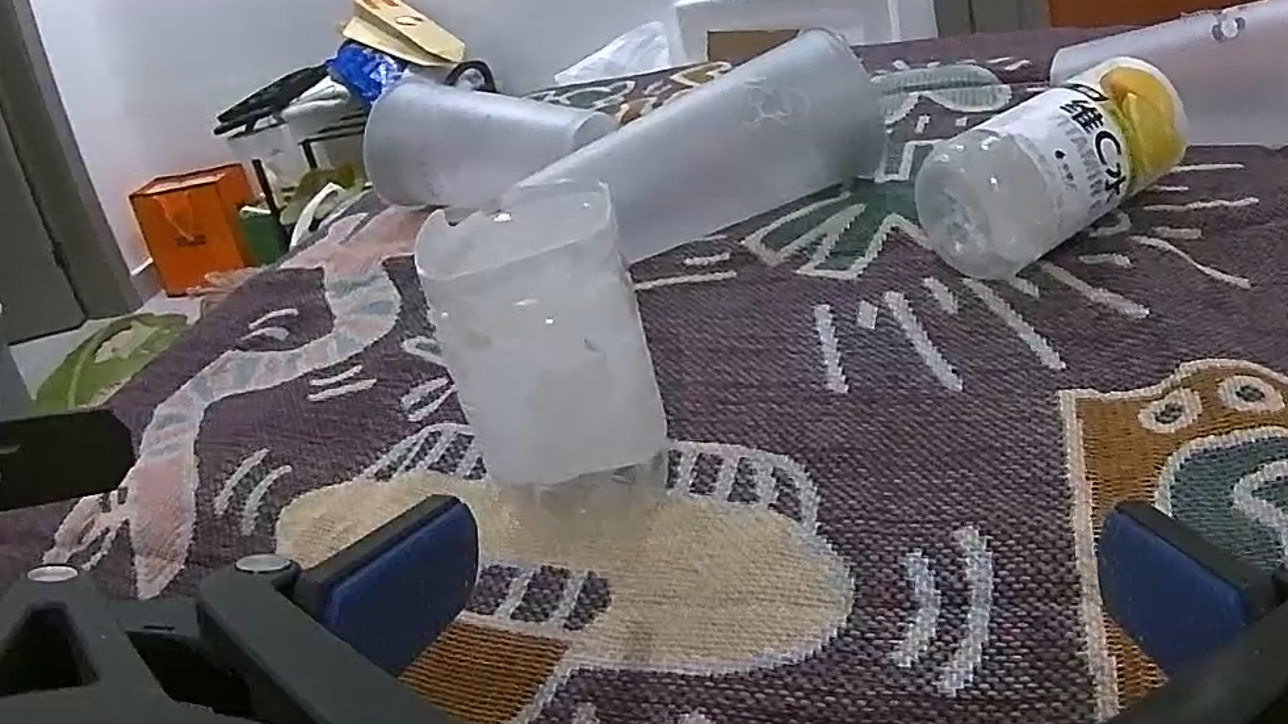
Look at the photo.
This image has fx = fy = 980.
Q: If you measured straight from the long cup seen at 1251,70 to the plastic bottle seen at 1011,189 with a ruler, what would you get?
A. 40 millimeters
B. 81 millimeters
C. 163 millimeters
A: C. 163 millimeters
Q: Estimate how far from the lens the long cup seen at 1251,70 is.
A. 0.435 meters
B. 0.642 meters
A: A. 0.435 meters
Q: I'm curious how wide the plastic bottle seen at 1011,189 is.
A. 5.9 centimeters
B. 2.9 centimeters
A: A. 5.9 centimeters
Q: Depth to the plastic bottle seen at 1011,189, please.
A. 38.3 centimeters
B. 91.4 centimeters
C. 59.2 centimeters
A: A. 38.3 centimeters
